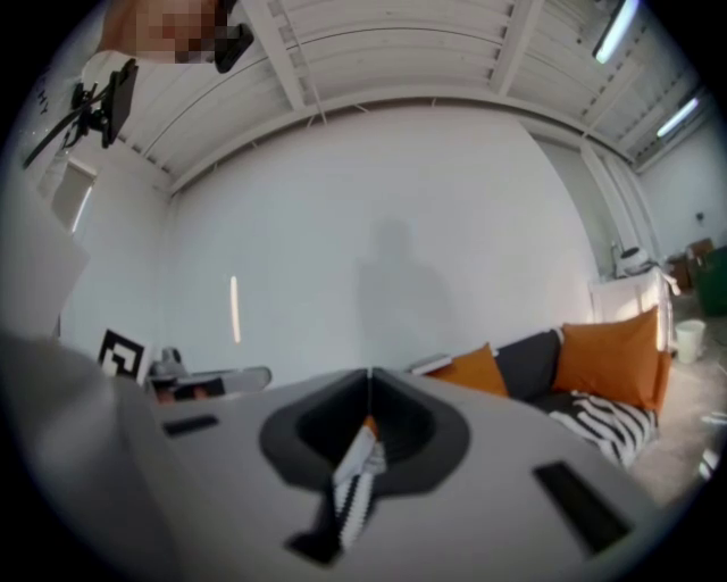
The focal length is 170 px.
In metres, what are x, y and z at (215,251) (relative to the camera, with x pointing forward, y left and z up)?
(1.099, 1.220, 0.299)

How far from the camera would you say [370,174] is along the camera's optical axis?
101.8 centimetres

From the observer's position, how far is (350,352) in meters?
0.87

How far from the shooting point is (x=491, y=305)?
2.699 ft

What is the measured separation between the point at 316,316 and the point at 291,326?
0.17 metres

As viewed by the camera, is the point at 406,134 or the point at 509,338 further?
the point at 406,134

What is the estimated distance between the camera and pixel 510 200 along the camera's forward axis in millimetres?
884

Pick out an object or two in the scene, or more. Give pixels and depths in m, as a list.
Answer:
- book [432, 367]: 0.593 m

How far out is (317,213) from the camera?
101.9 centimetres

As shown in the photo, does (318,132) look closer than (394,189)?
No

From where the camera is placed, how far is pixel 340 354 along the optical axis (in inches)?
34.64

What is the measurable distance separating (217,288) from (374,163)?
57.38 inches

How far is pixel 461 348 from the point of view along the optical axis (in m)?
0.81

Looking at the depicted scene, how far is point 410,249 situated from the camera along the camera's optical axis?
915 millimetres

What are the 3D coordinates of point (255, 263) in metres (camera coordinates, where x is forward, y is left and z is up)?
(1.027, 0.751, 0.173)

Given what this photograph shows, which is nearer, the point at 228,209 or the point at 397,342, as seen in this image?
the point at 397,342

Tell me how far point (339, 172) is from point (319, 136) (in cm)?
52.0

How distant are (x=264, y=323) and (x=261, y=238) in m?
0.58
